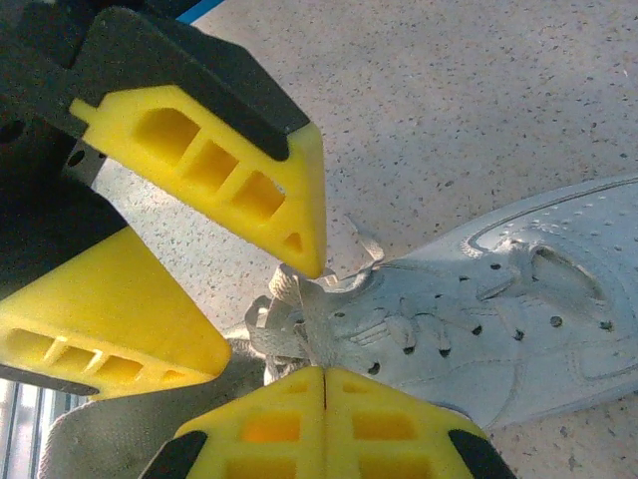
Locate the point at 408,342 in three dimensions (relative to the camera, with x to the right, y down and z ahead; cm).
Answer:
(2.8, 3.1, 12.3)

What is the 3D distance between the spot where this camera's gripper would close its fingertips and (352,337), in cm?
3.4

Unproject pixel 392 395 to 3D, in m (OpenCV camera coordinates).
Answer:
(0.014, 0.029, 0.075)

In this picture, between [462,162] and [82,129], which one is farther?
[462,162]

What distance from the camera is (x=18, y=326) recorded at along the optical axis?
9.6 centimetres

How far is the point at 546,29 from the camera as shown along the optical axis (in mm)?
267

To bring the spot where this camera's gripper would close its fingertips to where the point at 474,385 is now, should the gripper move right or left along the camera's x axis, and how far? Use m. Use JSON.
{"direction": "right", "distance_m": 0.050}

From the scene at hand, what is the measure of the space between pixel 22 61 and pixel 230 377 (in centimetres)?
12.7

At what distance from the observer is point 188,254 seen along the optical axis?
313 mm

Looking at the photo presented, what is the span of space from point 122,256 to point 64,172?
3.1 cm

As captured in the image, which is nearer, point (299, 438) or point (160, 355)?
point (299, 438)

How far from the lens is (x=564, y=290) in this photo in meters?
0.13

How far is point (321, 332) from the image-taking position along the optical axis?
12.5 centimetres

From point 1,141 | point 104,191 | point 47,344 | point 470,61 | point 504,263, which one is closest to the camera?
point 1,141

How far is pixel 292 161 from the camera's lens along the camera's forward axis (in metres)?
0.08

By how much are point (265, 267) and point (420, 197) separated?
11.6 cm

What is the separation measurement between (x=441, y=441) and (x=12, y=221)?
0.398 ft

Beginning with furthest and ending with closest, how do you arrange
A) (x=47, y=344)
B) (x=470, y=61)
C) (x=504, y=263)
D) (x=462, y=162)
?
(x=470, y=61)
(x=462, y=162)
(x=504, y=263)
(x=47, y=344)

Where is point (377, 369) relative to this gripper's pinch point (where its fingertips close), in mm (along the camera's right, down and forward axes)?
(17, 5, 30)

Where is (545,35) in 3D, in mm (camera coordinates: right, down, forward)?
(155, -143, 265)

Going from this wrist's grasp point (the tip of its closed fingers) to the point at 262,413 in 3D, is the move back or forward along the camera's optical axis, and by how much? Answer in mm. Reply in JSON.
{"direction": "back", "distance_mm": 22}

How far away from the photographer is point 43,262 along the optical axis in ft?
0.35

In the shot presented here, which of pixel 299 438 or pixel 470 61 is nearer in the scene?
pixel 299 438

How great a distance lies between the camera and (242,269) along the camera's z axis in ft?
0.93

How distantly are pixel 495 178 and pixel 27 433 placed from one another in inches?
15.31

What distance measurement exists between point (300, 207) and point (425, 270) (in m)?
0.09

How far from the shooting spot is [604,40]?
0.806ft
